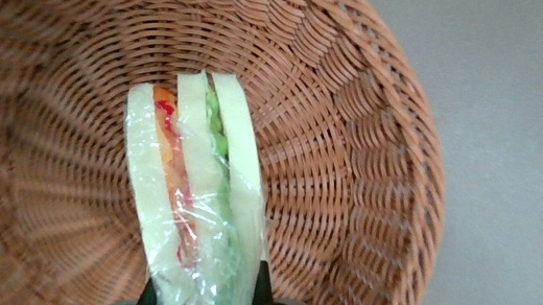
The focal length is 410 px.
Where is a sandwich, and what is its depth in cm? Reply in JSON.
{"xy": [197, 181], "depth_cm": 14.3}
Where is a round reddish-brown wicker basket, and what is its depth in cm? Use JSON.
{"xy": [350, 130], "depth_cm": 23.7}
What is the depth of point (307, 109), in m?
0.23
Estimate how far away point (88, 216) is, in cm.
25.5
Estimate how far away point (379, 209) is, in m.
0.23
